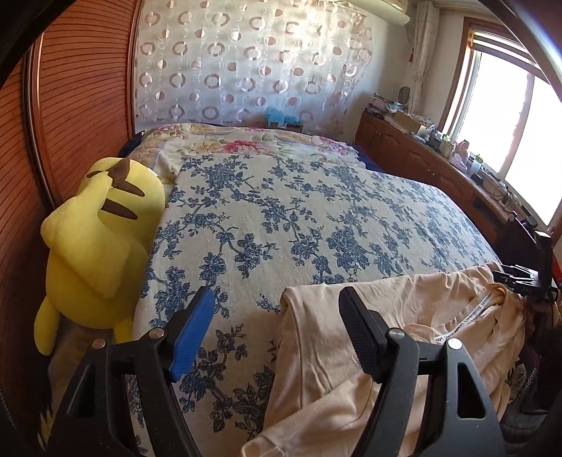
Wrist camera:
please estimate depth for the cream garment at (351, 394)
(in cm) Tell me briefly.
The cream garment at (351, 394) appears at a camera distance of 10.1 centimeters.
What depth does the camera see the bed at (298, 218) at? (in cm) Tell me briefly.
The estimated depth of the bed at (298, 218) from the camera is 26.3 centimeters.
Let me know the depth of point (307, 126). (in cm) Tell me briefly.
Looking through the camera, point (307, 126) is about 194.0 centimeters away.
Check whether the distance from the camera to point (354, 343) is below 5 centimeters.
no
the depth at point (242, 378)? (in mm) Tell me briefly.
The depth of point (242, 378) is 126 millimeters.
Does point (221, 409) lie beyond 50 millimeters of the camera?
yes
